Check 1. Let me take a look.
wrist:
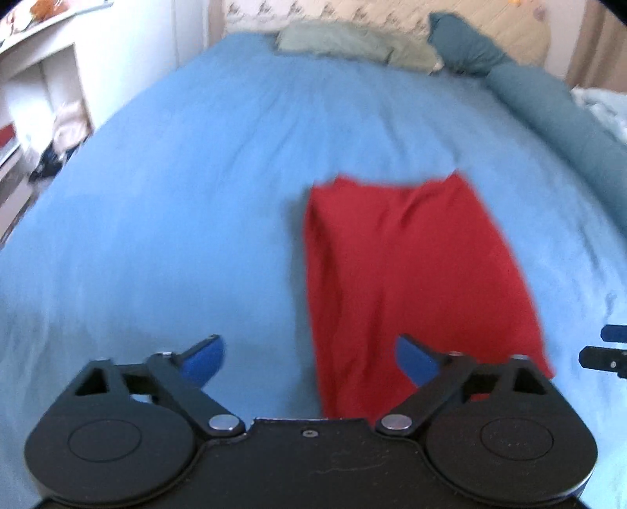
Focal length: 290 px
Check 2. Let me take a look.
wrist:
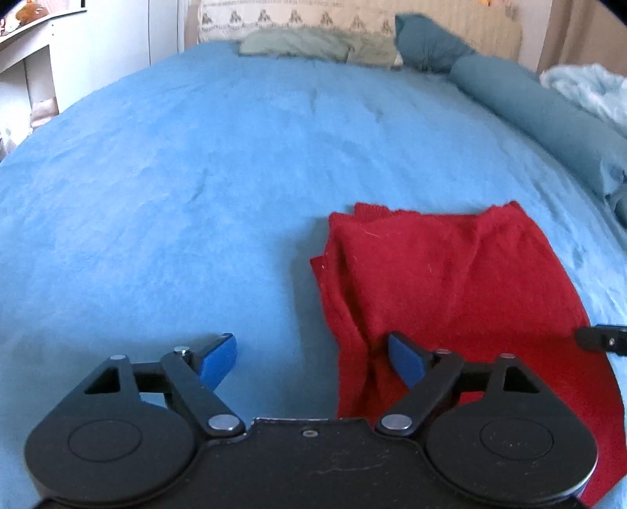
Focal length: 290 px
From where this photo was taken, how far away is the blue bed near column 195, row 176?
237 millimeters.

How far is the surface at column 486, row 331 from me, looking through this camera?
146 millimeters.

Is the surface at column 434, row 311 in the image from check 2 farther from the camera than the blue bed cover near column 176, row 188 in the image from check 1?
Nope.

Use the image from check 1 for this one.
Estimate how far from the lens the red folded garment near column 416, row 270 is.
259 millimeters.

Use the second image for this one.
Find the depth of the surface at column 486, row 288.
163 millimeters.

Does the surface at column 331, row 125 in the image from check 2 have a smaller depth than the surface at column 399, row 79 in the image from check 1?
Yep.

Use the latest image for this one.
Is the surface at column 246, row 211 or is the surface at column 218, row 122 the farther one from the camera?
The surface at column 218, row 122.

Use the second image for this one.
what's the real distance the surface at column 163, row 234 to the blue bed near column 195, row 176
80 millimeters.

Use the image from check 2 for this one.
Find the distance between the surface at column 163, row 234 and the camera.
184 millimeters.

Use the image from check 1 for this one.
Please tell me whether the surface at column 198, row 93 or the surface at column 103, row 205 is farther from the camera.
The surface at column 198, row 93.

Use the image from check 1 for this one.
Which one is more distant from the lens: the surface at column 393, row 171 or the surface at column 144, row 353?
The surface at column 393, row 171.

